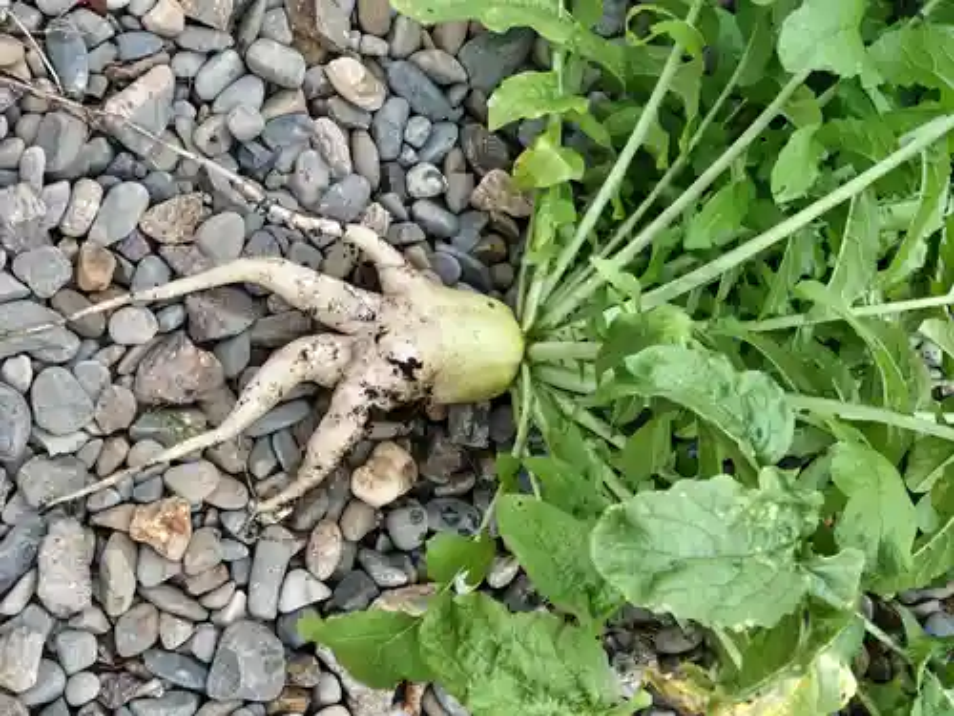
Can u tell how long the forked radish root at (355, 356) is
Report lengths in cm.
approximately 28 cm
For this photo, is the forked radish root at (355, 356) or the broad green leaf at (708, 550) closer to the camera?
the broad green leaf
What's the real length of the small rock at (65, 569), longest dimension (cm)?
approximately 5 cm
